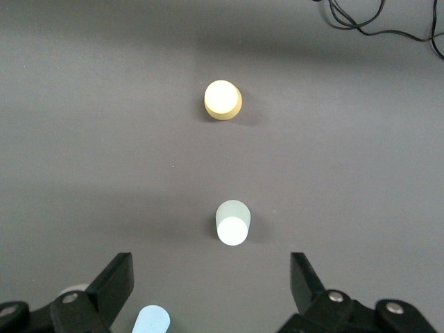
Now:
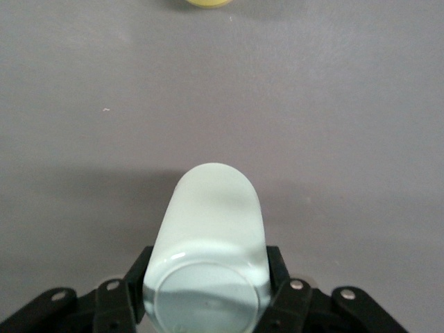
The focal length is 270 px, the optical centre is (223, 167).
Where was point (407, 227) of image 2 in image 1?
[327, 227]
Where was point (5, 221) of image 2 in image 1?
[118, 222]
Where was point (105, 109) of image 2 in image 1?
[172, 167]
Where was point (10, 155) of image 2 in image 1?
[123, 188]
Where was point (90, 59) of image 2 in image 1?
[166, 143]
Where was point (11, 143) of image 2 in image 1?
[125, 182]
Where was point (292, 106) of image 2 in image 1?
[264, 165]
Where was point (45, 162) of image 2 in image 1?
[140, 192]
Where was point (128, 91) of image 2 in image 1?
[184, 158]
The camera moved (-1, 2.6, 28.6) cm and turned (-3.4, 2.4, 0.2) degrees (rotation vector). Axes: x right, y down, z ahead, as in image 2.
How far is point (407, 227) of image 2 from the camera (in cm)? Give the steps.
Same point in image 1: (327, 227)
Lens distortion: small
Corrected for the turn = (327, 227) rotated by (3.4, -2.4, -0.2) degrees = (313, 209)
Parallax in x = 313 - 407 = -94 px
Pixels from centre = 313 - 223 = 90 px
Depth = (focal length · move right - pixels from centre · move ahead) / parallax = (270 · (-1) - 90 · 28.6) / (-94) = (-270 - 2574) / (-94) = -2844 / (-94) = 30.3 cm
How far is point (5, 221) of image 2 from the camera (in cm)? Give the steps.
Same point in image 1: (118, 222)
Lens distortion: small
Corrected for the turn = (118, 222) rotated by (3.4, -2.4, -0.2) degrees = (106, 207)
Parallax in x = 106 - 5 = 101 px
Pixels from centre = 106 - 223 = -117 px
Depth = (focal length · move right - pixels from centre · move ahead) / parallax = (270 · (-1) - (-117) · 28.6) / 101 = (-270 - (-3346.2)) / 101 = 3076.2 / 101 = 30.5 cm
